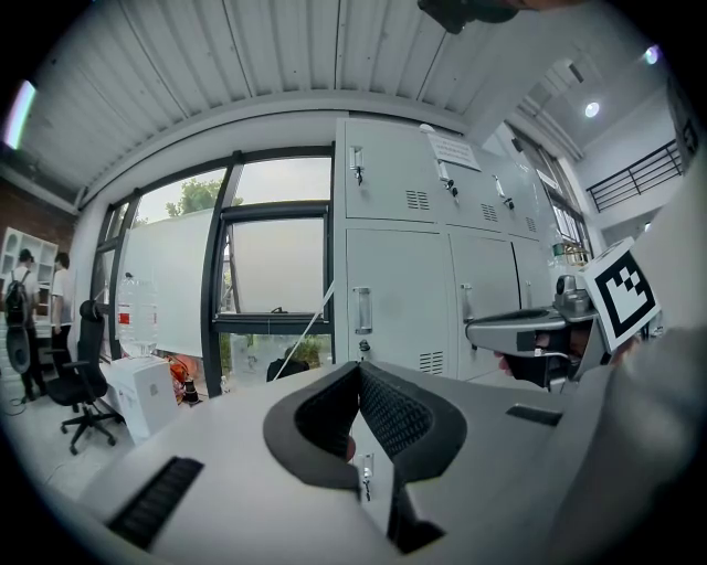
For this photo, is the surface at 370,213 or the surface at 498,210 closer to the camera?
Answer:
surface at 370,213
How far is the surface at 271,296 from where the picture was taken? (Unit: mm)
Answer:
1155
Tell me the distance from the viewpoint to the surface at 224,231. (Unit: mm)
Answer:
1070
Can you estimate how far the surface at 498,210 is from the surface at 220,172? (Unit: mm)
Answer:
2070
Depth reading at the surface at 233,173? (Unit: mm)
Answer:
1114
